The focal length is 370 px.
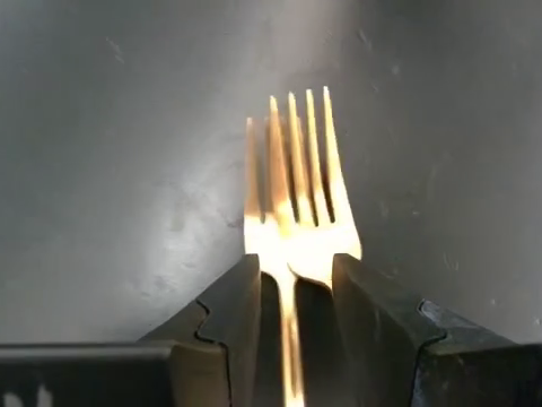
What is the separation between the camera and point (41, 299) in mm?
121

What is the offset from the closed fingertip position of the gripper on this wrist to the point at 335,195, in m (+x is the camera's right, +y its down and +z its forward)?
(0.015, -0.023, 0.019)

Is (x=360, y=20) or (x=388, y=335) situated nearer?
(x=388, y=335)

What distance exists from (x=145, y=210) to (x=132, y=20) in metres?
0.077

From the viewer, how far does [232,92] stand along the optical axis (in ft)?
0.453

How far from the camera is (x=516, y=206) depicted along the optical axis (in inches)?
5.16

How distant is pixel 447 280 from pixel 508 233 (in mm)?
28

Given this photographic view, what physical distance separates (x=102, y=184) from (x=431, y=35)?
0.138 metres

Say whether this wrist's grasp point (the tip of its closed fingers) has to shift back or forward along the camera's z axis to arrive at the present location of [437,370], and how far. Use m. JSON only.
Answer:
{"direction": "back", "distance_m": 0.055}

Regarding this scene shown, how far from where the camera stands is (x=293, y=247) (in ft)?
0.403

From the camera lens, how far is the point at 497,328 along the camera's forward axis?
12.2cm

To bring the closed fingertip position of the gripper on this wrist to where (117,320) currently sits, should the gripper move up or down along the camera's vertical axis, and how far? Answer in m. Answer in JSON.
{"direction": "down", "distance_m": 0.019}

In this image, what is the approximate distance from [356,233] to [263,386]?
0.058m

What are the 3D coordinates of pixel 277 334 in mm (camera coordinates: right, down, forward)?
(2, 43, 119)

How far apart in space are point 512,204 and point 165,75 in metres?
0.136

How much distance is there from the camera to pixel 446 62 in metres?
0.143

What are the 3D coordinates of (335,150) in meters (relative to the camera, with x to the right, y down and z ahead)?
(0.023, -0.019, 0.133)

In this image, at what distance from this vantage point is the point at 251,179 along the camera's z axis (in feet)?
0.429

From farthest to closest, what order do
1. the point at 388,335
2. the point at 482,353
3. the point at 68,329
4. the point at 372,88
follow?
the point at 372,88 → the point at 68,329 → the point at 388,335 → the point at 482,353

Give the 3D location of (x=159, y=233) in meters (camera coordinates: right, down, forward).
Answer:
(-0.039, 0.010, 0.126)

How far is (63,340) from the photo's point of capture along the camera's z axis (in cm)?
11.8

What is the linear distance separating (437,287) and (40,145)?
15.0 centimetres

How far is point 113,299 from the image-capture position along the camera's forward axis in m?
0.121

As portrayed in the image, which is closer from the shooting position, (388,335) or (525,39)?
(388,335)

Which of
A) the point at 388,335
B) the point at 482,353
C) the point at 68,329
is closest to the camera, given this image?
the point at 482,353

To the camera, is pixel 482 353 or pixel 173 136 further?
pixel 173 136

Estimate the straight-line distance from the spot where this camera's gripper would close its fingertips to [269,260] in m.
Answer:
0.015
